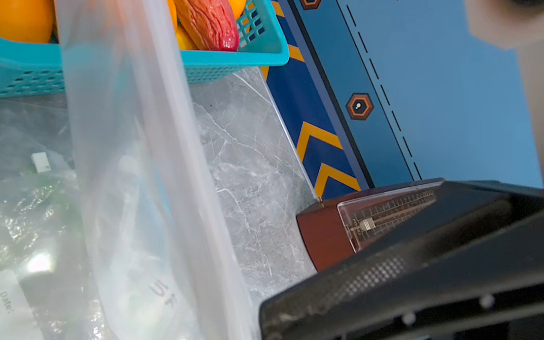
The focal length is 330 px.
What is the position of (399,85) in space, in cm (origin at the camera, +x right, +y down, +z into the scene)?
(20.6, -12.6, 56.4)

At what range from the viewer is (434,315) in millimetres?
72

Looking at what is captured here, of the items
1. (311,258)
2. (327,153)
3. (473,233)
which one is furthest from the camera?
(327,153)

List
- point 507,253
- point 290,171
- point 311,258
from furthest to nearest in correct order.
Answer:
point 290,171 → point 311,258 → point 507,253

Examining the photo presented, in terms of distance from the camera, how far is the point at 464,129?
1.762ft

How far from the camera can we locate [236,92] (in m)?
0.500

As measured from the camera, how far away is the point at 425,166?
1.877 feet

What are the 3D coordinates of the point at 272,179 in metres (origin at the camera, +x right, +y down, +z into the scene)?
(-0.002, 0.015, 0.496)

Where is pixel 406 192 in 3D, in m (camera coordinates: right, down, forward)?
(0.181, 0.030, 0.460)

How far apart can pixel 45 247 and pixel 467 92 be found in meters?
0.567

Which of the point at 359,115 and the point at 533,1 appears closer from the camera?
the point at 533,1

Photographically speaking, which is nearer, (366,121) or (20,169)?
(20,169)

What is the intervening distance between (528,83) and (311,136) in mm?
548

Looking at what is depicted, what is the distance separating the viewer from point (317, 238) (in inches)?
19.56

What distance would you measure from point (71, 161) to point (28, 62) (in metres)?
0.122

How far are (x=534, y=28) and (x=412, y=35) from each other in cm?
50.4

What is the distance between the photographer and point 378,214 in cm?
47.2

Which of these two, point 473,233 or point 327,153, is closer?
point 473,233

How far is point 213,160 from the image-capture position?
1.342 feet

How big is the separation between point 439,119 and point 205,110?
37.0 cm

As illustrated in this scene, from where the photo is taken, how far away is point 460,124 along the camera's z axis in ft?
1.766

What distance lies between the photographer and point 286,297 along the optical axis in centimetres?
8.5

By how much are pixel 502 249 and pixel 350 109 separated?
1.809ft
